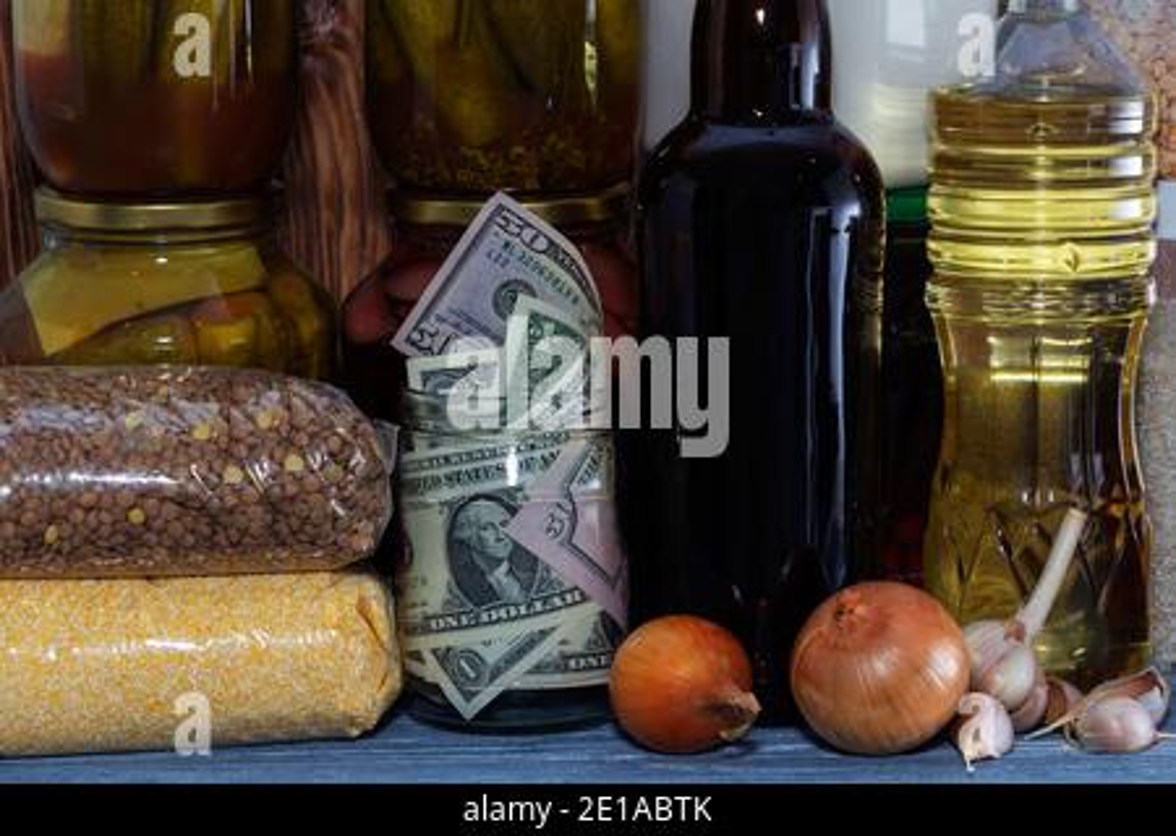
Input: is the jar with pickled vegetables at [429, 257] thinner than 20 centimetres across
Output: yep
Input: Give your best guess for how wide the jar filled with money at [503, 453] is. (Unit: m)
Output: My estimate is 0.076 metres.
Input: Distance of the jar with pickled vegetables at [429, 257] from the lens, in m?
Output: Close to 1.229 metres.
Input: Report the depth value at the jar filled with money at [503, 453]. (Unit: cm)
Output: It's roughly 120.0 centimetres from the lens.
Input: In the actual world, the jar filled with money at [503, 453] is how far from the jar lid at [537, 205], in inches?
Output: That's roughly 3.7 inches.
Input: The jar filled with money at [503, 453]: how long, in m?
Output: It's 0.189 metres long.
